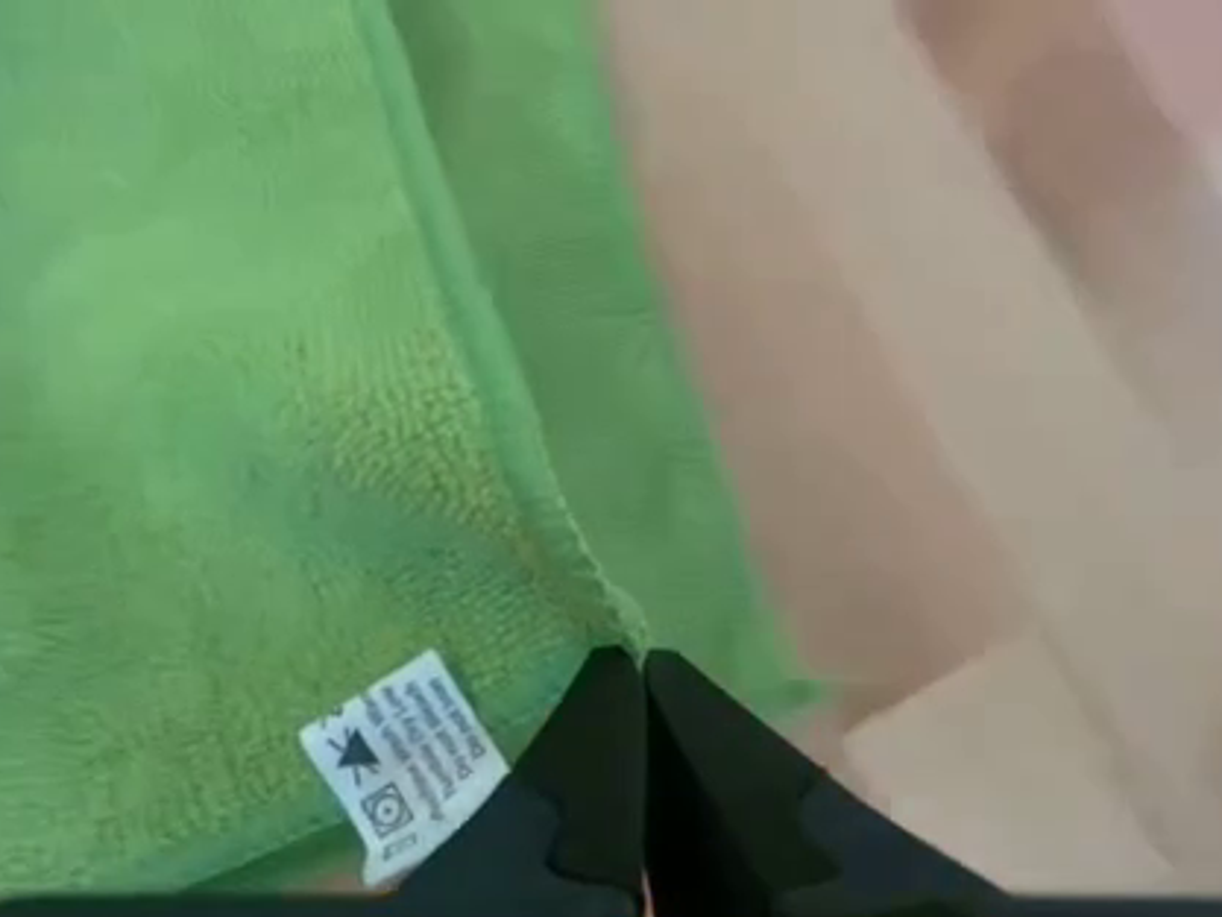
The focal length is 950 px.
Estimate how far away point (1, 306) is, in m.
0.16
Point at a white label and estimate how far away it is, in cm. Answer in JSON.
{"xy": [400, 763], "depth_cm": 15.1}
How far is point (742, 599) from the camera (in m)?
0.17
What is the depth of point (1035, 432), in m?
0.19
